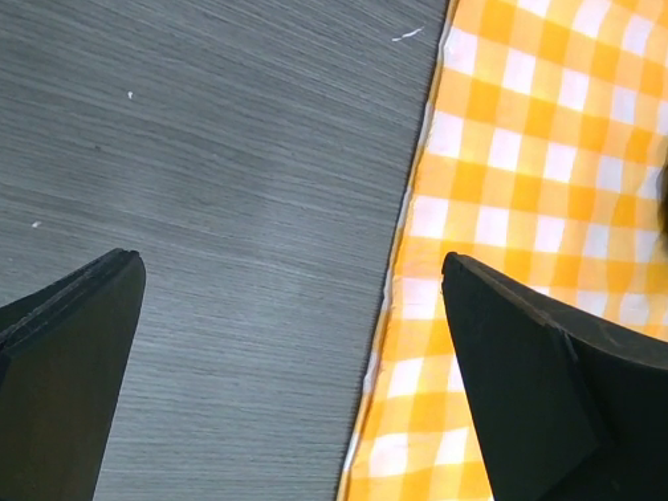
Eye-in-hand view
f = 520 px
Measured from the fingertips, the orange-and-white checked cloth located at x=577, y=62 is twelve inches away.
